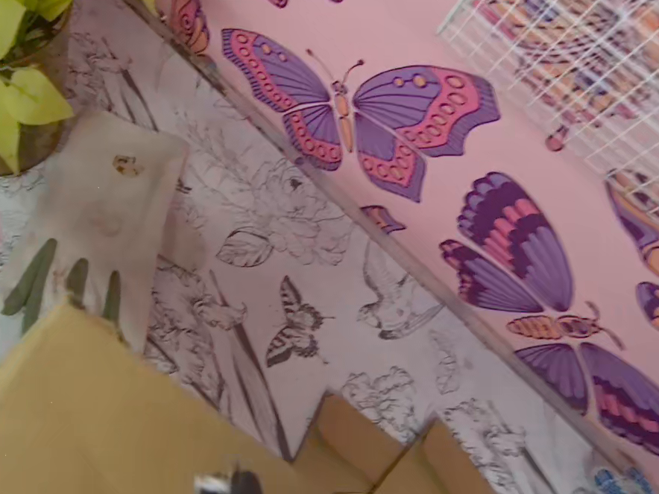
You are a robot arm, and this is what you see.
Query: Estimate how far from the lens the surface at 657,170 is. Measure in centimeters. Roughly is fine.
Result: 47
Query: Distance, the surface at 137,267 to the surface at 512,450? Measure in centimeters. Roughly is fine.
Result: 44
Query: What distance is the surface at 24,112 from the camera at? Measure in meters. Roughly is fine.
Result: 0.28
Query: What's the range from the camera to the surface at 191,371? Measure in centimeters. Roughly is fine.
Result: 48
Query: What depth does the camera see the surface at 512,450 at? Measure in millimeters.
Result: 599
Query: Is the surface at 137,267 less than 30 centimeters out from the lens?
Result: nope
